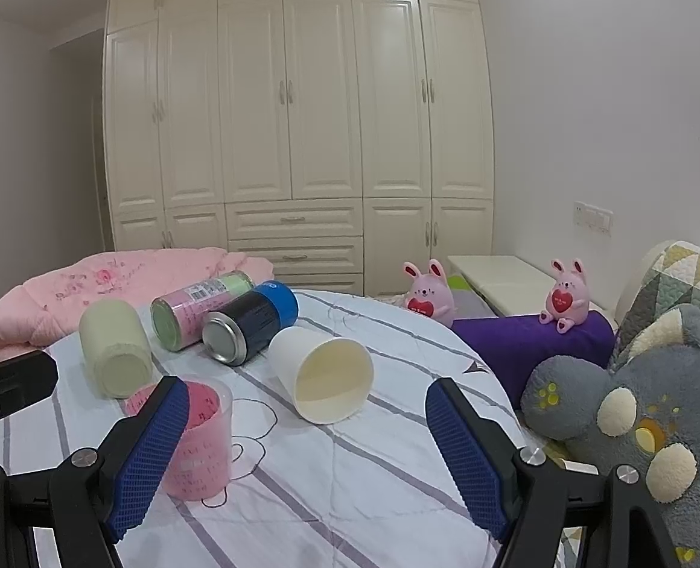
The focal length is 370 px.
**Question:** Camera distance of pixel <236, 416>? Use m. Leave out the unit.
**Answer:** 0.294

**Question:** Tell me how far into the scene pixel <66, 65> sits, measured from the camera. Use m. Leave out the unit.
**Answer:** 2.193

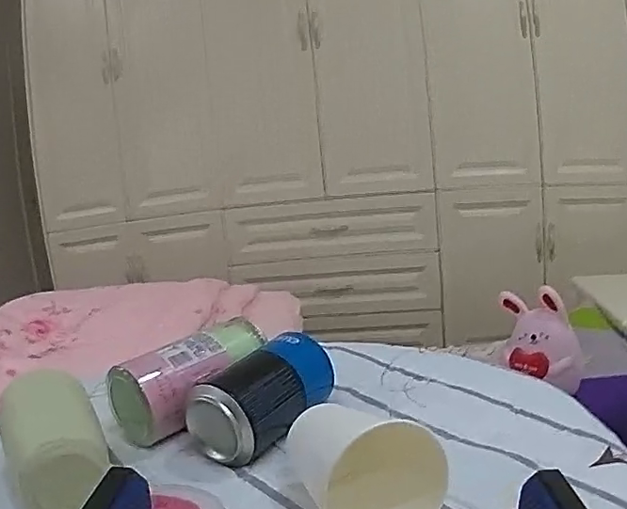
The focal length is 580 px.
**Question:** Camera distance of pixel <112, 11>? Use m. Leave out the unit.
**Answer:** 2.087

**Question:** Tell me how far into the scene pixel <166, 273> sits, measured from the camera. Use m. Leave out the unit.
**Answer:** 2.250

